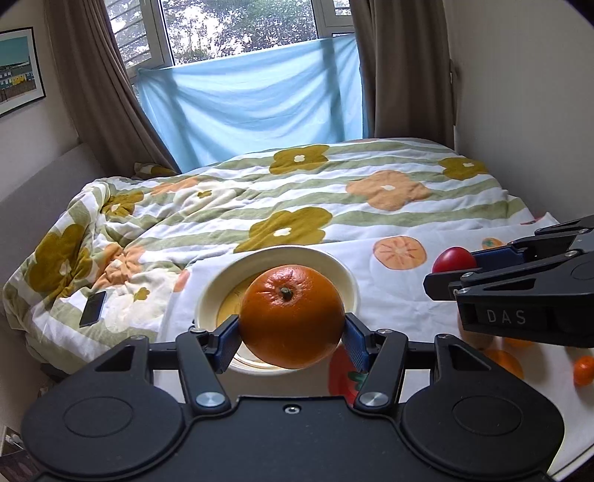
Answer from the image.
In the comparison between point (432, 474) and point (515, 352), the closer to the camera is point (432, 474).
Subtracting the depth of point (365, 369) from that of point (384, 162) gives nine hundred forty-six millimetres.
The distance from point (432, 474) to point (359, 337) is seventy-three millimetres.
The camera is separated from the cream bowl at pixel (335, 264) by three hundred fifty-three millimetres.
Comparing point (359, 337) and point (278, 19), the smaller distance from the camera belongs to point (359, 337).
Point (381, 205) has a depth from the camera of eight hundred twenty-two millimetres.
